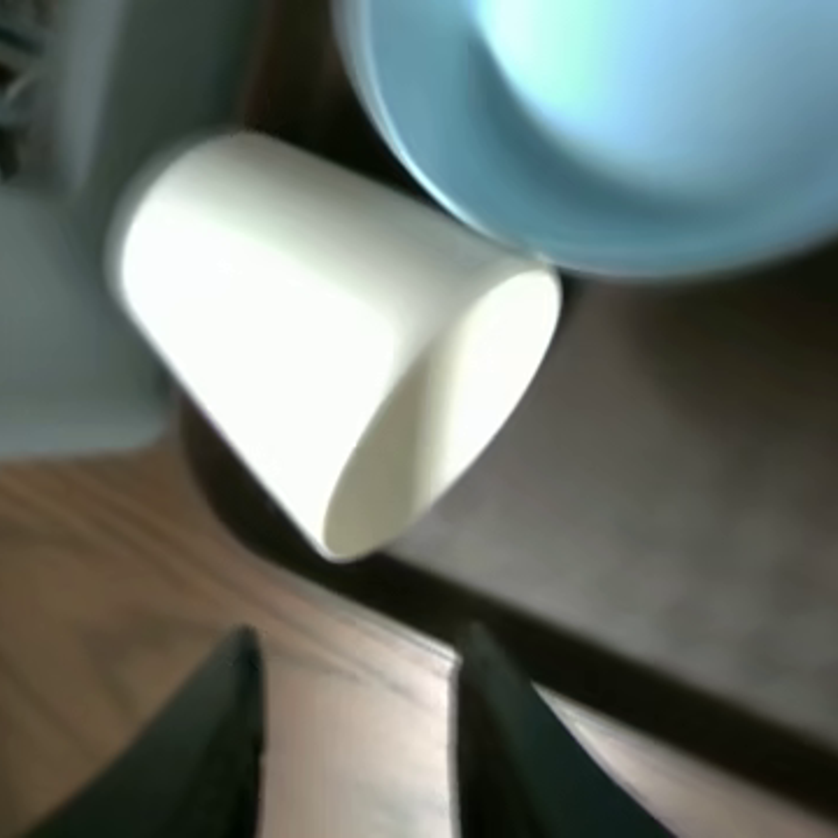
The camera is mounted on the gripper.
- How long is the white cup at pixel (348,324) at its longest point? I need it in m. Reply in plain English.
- I make the white cup at pixel (348,324) about 0.096 meters.
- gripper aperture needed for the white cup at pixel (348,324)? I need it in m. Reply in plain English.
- Just about 0.060 meters.
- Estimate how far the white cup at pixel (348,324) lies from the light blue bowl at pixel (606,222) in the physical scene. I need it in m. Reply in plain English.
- About 0.075 meters apart.
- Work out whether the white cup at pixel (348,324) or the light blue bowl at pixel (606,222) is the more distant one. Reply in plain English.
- That would be the light blue bowl.
